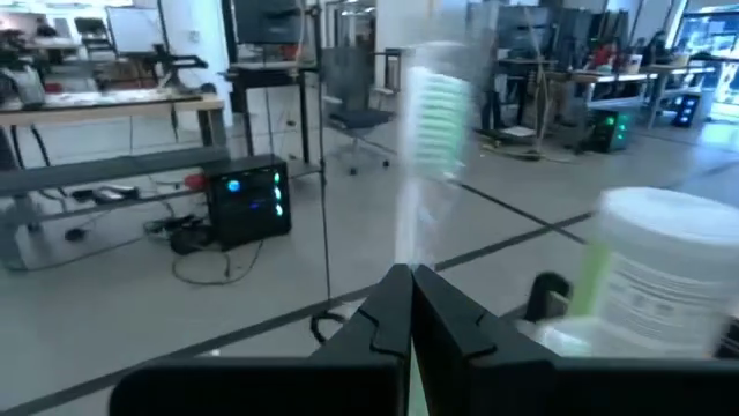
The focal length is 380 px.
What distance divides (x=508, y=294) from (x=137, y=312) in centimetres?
179.0

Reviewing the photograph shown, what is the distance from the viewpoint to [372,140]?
4.272 m

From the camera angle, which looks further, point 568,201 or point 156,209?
point 568,201

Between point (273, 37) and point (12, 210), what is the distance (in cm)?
187.4

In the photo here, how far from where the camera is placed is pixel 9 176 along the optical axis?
1.891 metres

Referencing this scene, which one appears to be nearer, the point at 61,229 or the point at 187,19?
the point at 61,229

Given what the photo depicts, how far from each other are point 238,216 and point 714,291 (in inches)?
88.21

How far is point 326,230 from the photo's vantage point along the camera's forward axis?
7.987 feet

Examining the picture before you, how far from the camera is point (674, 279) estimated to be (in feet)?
0.858

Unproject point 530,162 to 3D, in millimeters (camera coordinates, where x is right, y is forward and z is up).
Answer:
(1641, 3875, 516)

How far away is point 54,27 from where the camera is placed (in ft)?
12.440

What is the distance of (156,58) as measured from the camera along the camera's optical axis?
2.687 m

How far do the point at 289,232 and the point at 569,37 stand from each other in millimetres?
3831

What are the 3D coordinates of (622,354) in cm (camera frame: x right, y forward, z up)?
(20.2, 29.9, -11.5)

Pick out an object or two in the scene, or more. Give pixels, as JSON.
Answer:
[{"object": "slim toothbrush", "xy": [437, 116]}]

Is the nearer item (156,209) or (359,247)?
(359,247)

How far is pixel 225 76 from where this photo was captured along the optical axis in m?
2.830

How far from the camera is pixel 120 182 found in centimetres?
245.7
